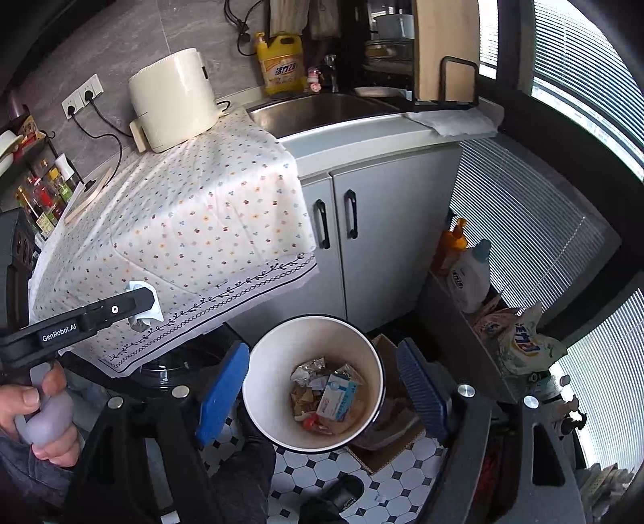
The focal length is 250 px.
How far from the camera would you say the box located at 337,397 is (millimetres)? Format: JSON -> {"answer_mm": 512}
I want to know how far the bin located at 266,363 is from the camera. In millimetres, please. Format: JSON -> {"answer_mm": 455}
What's the distance to the surface at 296,192 from the camera position (millimetres)? Format: JSON -> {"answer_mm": 363}
